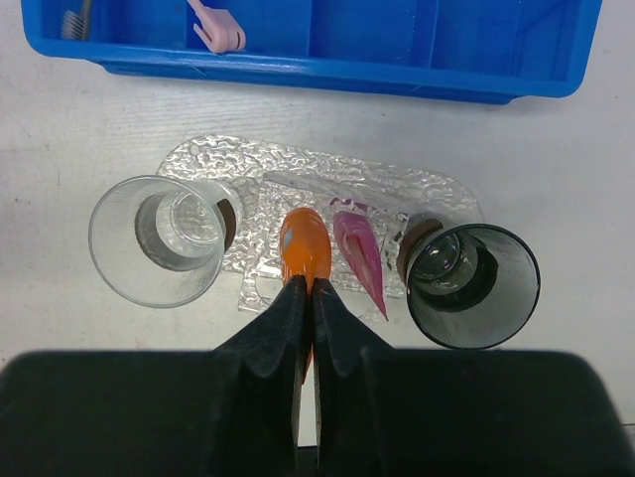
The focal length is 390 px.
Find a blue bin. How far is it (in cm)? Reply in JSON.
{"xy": [494, 52], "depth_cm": 31.2}
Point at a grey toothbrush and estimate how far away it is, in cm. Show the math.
Position in the image: (75, 25)
Endpoints: (63, 18), (89, 20)
Span in the image = sqrt((89 - 63)^2 + (20 - 18)^2) = 26 px
Physical span: about 1.6 cm
Depth = focal length * physical span / span in the image = 390 * 1.6 / 26 = 24.0 cm
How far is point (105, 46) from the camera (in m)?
0.237
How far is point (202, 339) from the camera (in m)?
0.371
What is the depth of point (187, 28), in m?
0.260
